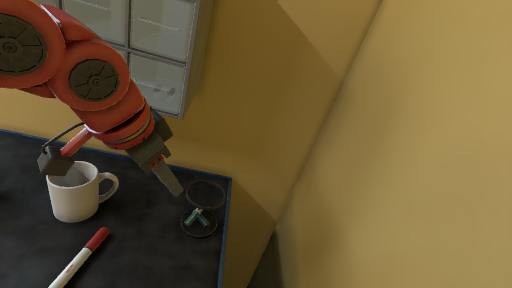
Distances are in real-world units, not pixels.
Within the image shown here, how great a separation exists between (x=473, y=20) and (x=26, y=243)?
74.8cm

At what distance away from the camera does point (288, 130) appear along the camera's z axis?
667 mm

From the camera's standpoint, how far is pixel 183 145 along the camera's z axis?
684 millimetres

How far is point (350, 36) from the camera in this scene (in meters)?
0.551

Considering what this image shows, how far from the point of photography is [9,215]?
0.474 m

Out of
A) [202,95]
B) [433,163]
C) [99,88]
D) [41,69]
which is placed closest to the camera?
[41,69]

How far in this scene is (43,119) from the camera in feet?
2.088

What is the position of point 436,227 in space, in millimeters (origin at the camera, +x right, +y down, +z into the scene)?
(205, 95, 288)

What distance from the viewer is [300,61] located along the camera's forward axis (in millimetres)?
576

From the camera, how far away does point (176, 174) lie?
695 mm

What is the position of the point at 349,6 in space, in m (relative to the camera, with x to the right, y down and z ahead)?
(0.192, -0.283, 0.521)

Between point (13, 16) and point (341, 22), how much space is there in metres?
0.533

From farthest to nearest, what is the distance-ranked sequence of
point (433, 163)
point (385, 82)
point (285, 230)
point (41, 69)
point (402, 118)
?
point (285, 230)
point (385, 82)
point (402, 118)
point (433, 163)
point (41, 69)

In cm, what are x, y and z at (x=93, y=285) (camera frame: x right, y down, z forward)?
(-26.8, 23.3, 41.7)

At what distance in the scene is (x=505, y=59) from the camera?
0.257 metres

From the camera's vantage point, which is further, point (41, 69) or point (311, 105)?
point (311, 105)

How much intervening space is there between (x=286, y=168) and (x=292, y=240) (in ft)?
0.645

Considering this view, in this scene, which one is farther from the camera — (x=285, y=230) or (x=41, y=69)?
(x=285, y=230)

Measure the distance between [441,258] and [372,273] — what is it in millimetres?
119

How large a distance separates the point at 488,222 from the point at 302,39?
0.451 meters

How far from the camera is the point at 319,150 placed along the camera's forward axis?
650 mm

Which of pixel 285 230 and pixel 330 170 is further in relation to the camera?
pixel 285 230

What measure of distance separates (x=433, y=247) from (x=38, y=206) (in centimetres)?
67.1
